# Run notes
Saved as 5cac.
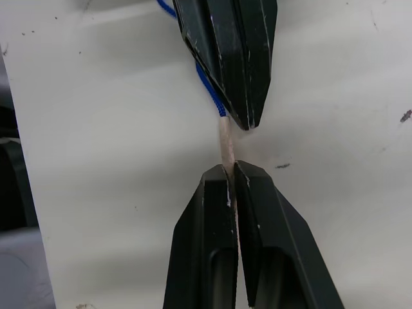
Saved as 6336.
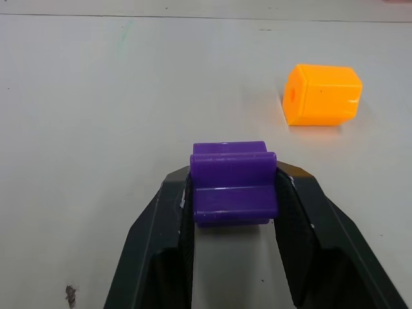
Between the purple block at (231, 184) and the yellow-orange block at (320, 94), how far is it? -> About 7 cm.
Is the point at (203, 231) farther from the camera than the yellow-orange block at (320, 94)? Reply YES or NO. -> NO
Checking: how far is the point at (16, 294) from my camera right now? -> Roughly 8 cm.
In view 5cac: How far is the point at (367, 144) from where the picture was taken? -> 11 cm from the camera.
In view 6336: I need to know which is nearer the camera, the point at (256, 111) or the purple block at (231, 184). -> The purple block at (231, 184) is nearer.
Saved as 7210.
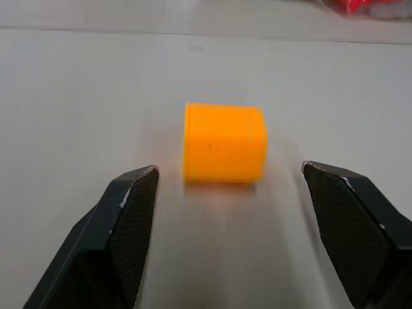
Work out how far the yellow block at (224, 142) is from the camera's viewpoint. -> 10 cm.
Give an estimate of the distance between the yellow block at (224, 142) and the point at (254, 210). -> About 3 cm apart.
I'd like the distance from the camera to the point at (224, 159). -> Roughly 10 cm.
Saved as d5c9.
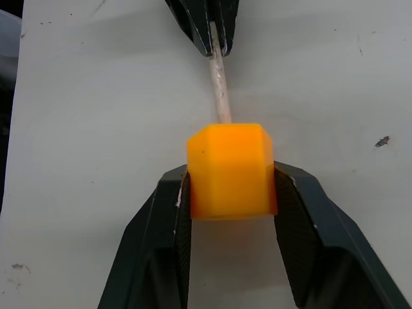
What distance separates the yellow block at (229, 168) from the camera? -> Roughly 8 cm.
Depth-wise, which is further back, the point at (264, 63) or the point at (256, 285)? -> I'd go with the point at (264, 63).
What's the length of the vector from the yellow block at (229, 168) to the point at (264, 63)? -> Straight line: 6 cm.
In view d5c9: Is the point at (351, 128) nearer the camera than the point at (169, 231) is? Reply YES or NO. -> NO
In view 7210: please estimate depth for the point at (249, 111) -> 11 cm from the camera.
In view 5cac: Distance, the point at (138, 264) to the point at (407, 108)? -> Somewhere around 13 cm.
